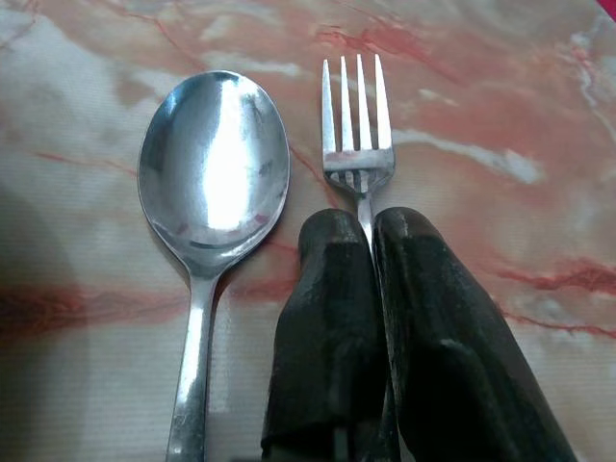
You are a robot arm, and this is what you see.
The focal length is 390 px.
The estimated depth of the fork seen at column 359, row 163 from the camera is 137 mm.
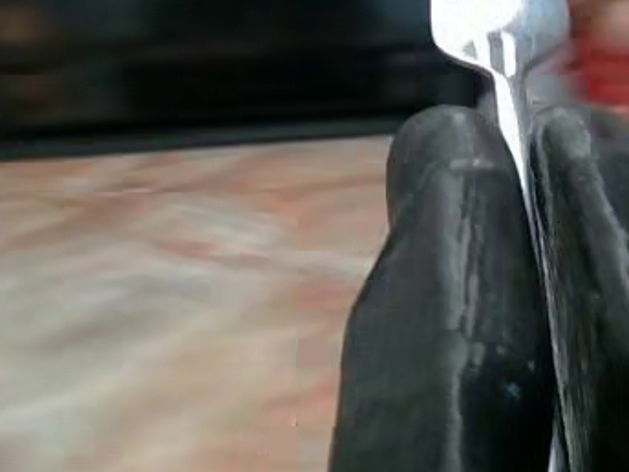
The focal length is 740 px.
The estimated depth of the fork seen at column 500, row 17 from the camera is 111 mm.
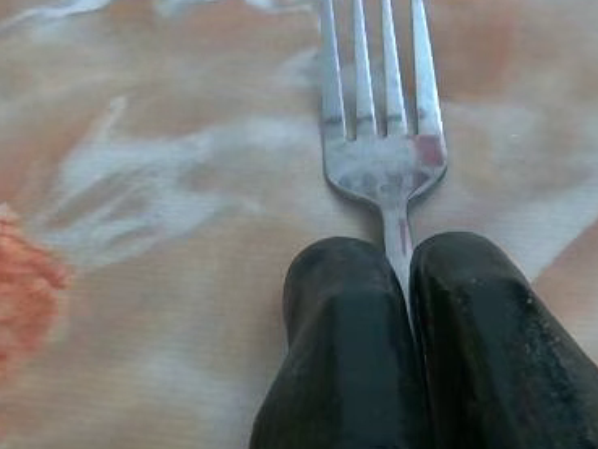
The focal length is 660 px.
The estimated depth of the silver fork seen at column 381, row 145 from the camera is 140 mm.
